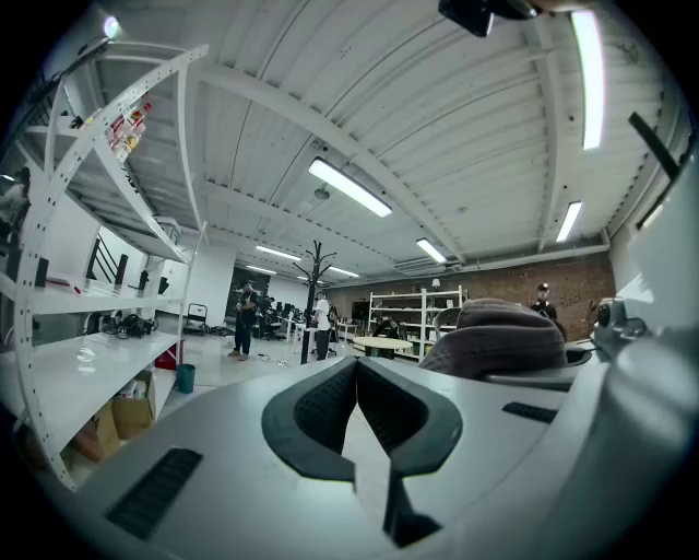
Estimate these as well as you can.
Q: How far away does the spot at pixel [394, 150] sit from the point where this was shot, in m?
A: Its depth is about 1.483 m.
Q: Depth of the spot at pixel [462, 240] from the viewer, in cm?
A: Around 304.6 cm.
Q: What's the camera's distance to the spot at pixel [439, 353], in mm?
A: Somewhere near 132 mm.
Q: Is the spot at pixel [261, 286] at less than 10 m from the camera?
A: Yes.
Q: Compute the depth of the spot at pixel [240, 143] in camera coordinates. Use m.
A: The camera is 1.415 m from the spot at pixel [240, 143].
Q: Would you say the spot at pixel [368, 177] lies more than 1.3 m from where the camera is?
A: Yes.
